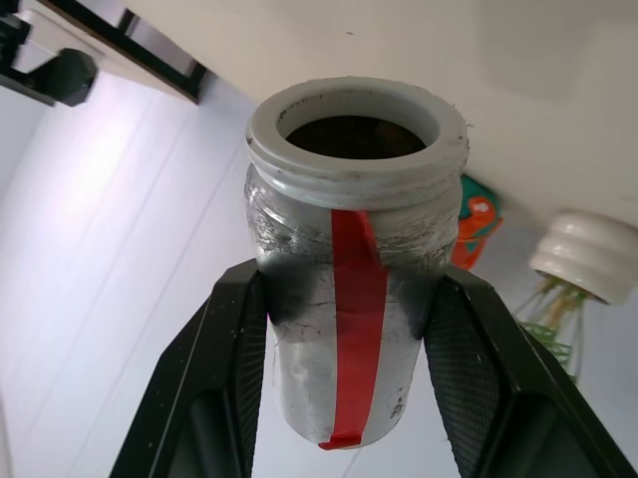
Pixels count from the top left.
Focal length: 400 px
Query: Depth of point (500, 458) from the viewer? I need it in millimeters. No need to be exact.
Result: 63 mm
Query: From the camera's viewpoint, is point (149, 403) closer in than point (260, 308)? Yes or no?
Result: yes
Query: How far from point (260, 308) is point (405, 247)? I need it in millimeters. No need to be exact.
Result: 34 mm
Query: camera to point (391, 388) longer than camera to point (405, 247)? Yes or no?
Result: yes
Query: How far off is point (443, 119) from whoever took this picture? I need it in millimeters. No need to be exact.
Result: 70 mm
Query: What depth would a depth sensor at the camera report for point (221, 340)? I need it in millimeters. No need to be exact.
Result: 66 mm
Query: Now find how far point (443, 119) is from point (149, 403). I need it in millimeters. No need to be exact.
Result: 68 mm
